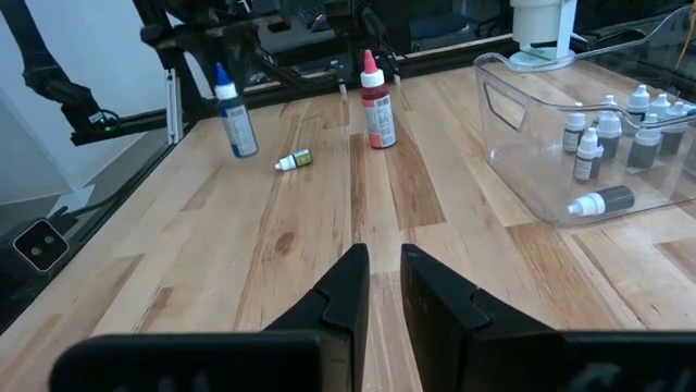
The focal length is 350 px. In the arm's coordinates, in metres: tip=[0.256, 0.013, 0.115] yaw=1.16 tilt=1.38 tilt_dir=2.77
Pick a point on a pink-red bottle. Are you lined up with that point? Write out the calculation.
Pink-red bottle: pixel (376, 100)
Spot straight below the gripper: below the picture
Offset right in the picture ≈ 0.009 m
Offset up in the picture ≈ 0.347 m
Picture right, in the arm's axes = (cos(yaw), sin(yaw)) = (cos(1.16), sin(1.16)) = (0.399, 0.917)
Picture up, in the arm's axes = (-sin(yaw), cos(yaw)) = (-0.917, 0.399)
Move = offset right · picture right + offset up · picture up = 0.009 · (0.399, 0.917) + 0.347 · (-0.917, 0.399) = (-0.315, 0.147) m
Goal = tip + move = (0.256, 0.013) + (-0.315, 0.147) = (-0.059, 0.160) m
Length of the move = √((-0.315)² + 0.147²) = 0.348 m
Lined up (within 0.02 m)? 0.348 ≥ 0.02, so no
